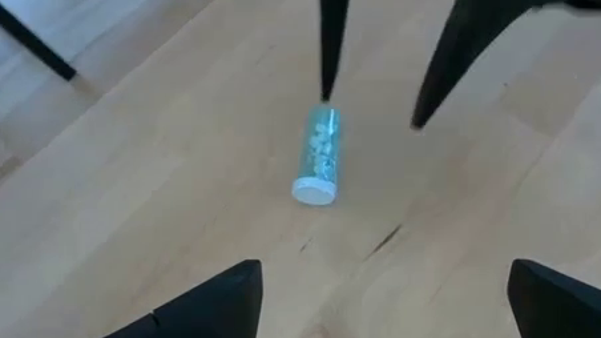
Can you tell how far the small bottle at <318, 156> is from the camera? Use a full sentence.
From the lens, the small bottle at <318, 156> is about 27 centimeters away.
Tell me the sideways offset of the small bottle at <318, 156> relative to the end effector. Use a full sentence.
To line the gripper up with the small bottle at <318, 156>, it needs to move 3 centimeters left.
